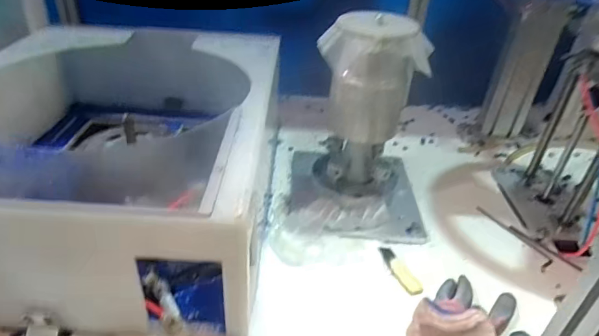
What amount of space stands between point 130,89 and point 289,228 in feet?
1.695

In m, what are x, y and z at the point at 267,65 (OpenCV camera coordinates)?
(-0.055, -0.174, 0.713)

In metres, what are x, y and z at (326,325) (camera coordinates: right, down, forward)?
(0.033, 0.191, 0.506)

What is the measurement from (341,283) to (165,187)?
351mm

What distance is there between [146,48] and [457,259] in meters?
0.692

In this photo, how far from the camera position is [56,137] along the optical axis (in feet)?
2.657

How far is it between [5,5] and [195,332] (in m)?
0.784

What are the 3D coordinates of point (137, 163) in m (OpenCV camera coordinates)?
(-0.268, -0.008, 0.689)

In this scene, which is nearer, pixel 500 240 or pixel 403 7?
pixel 500 240

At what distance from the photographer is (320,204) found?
2.066 ft

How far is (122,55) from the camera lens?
86.0cm

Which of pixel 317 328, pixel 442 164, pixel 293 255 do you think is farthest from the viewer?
pixel 442 164

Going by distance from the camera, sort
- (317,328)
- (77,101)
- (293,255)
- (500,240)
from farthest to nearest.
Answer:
1. (77,101)
2. (500,240)
3. (293,255)
4. (317,328)

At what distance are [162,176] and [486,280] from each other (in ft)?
1.734

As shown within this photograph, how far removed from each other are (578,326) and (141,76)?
0.844 m

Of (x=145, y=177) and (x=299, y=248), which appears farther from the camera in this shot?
(x=145, y=177)

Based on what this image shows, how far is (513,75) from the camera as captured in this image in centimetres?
83.2

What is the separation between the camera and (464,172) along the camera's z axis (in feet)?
2.648

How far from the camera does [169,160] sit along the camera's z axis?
2.369 feet

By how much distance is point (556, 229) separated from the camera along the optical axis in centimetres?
67.0

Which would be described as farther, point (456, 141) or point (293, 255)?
point (456, 141)

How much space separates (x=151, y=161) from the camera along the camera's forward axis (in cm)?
70.6

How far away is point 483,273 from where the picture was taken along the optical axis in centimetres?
58.9
